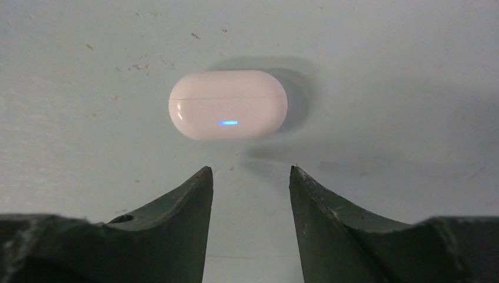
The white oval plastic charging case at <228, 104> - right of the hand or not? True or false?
False.

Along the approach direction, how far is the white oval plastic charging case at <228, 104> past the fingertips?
Around 2.3 centimeters.

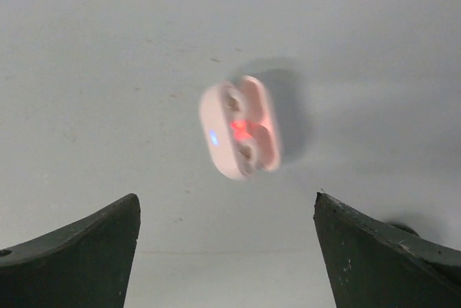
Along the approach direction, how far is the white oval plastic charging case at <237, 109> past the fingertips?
Around 7.2 centimeters.

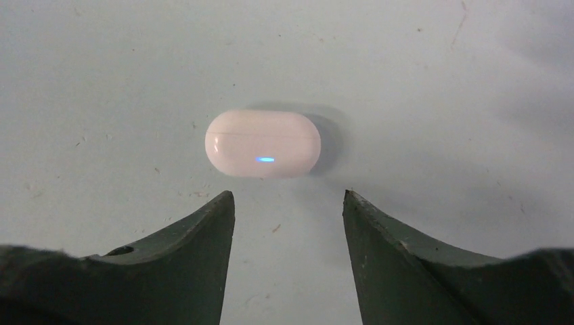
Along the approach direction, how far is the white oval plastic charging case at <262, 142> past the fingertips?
Around 2.7 centimeters.

